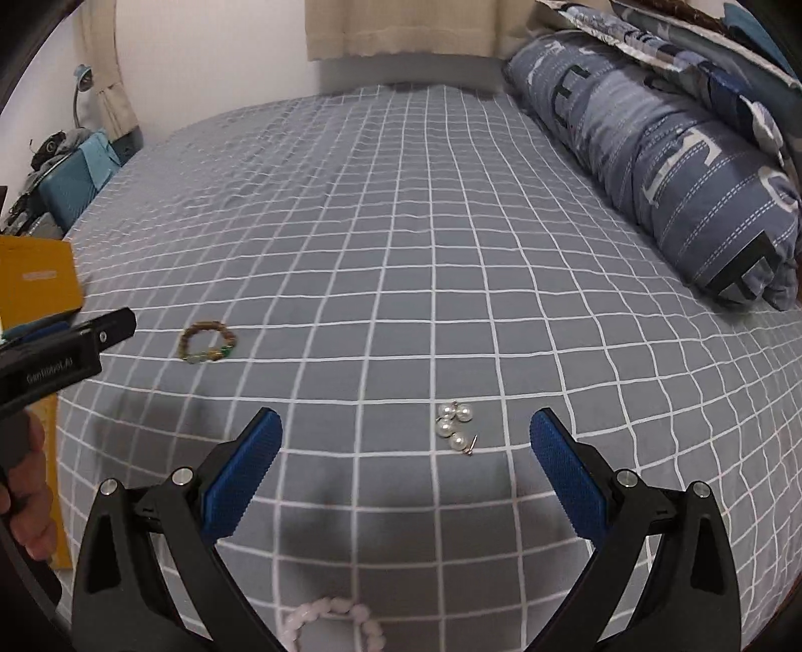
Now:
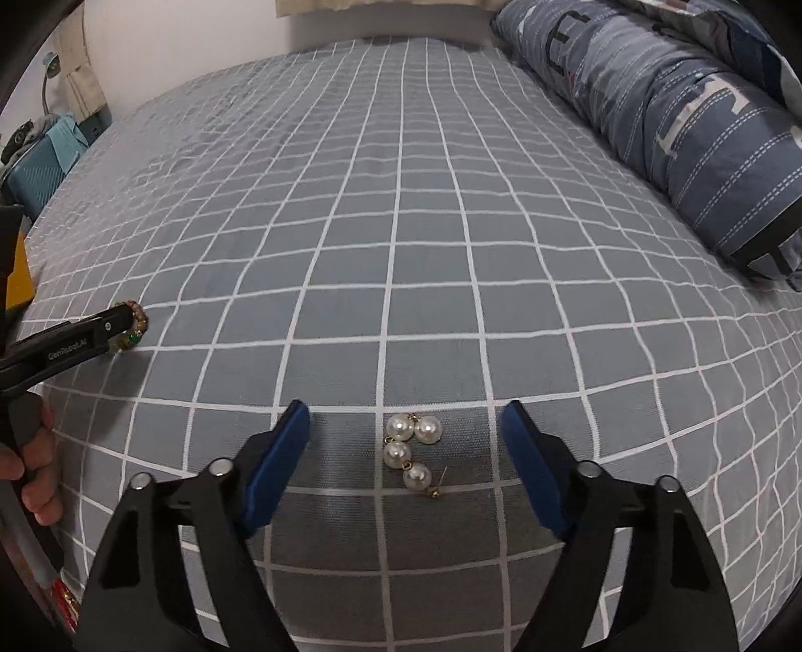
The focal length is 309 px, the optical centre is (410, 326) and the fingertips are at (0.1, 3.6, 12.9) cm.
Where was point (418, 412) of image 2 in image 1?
[457, 402]
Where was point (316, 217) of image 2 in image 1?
[372, 266]
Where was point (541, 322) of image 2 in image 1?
[537, 346]
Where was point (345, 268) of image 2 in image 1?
[400, 309]
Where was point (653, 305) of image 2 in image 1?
[622, 333]
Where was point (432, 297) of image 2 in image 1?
[464, 329]
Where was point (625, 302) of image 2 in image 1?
[599, 331]
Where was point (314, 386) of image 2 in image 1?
[387, 386]
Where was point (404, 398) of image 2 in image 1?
[448, 394]
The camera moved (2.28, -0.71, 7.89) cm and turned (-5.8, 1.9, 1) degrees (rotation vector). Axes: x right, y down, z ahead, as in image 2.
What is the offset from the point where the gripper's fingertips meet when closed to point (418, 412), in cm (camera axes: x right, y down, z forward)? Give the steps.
Same point in image 1: (457, 402)
Lens distortion: small
Without the rotation = (457, 402) rotated by (5.8, -1.9, -1) degrees = (447, 369)
Disparity in y = 369 − 412 = -43 px
Pixels from centre = 369 − 326 = 43 px
Depth = (focal length × move down − pixels from centre × move ahead) ÷ disparity = (309 × (-0.71) − 43 × 7.89) ÷ (-43) = (-219.39 − 339.27) ÷ (-43) = -558.66 ÷ (-43) = 13.0 cm
Right of the camera = (x − centre x) × depth ÷ focal length = (418 − 410) × 13.0 ÷ 309 = 0.3 cm
Down from the camera = (y − centre y) × depth ÷ focal length = (412 − 326) × 13.0 ÷ 309 = 3.6 cm
From the fingertips = (right, down, depth) − fingertips = (0.3, 3.6, 13.0) − (0.1, 3.6, 12.9) = (0.2, 0.0, 0.1) cm
Would the fingertips close on that exact spot? yes
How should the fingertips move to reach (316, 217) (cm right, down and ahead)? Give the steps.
Same point in image 1: (372, 266)
Lens distortion: too large to triangulate
Depth ≈ 21.9 cm
Right of the camera ≈ -7.2 cm
Down from the camera ≈ -8.3 cm
From the fingertips = (right, down, depth) − fingertips = (-7.2, -8.3, 21.9) − (0.1, 3.6, 12.9) = (-7.3, -11.9, 9.0) cm
Would the fingertips close on that exact spot? no
